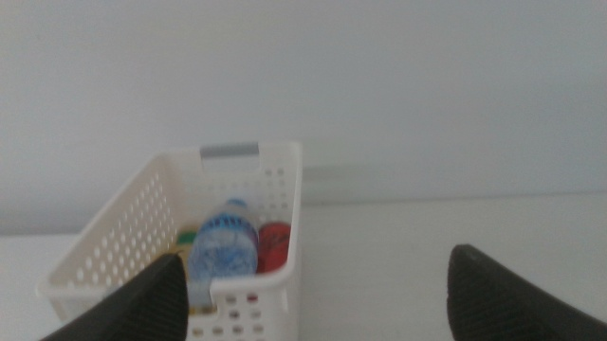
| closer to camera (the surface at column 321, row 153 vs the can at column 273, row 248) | The can at column 273, row 248 |
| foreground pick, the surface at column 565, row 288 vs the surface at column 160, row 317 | The surface at column 160, row 317 |
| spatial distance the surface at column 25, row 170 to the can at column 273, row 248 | 447 millimeters |
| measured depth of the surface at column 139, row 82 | 586 millimeters |
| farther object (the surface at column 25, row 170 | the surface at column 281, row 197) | The surface at column 25, row 170 |
